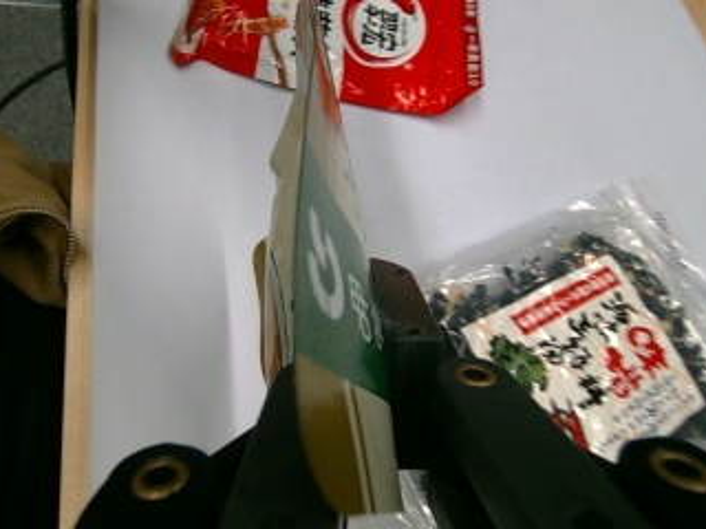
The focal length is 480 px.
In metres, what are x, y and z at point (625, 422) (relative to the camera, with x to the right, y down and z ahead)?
(0.145, 0.084, 0.265)

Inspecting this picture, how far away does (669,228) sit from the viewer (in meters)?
0.35

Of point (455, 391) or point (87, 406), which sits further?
point (87, 406)

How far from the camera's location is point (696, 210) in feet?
1.21

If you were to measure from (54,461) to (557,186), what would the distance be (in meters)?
0.36

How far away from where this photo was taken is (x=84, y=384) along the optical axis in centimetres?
23.2

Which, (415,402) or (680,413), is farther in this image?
(680,413)

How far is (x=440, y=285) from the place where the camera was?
0.28 metres

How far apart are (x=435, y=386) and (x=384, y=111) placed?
290 mm

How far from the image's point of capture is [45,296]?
0.934ft

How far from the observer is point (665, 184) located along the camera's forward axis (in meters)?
0.37

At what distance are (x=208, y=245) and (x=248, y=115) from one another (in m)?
0.10

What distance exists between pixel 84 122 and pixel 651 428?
374 millimetres

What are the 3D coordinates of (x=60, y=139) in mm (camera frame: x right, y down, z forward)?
(-624, -266, 979)

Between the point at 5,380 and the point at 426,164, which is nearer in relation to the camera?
the point at 5,380

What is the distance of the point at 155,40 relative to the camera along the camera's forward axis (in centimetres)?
31.3

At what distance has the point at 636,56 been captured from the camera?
419 millimetres
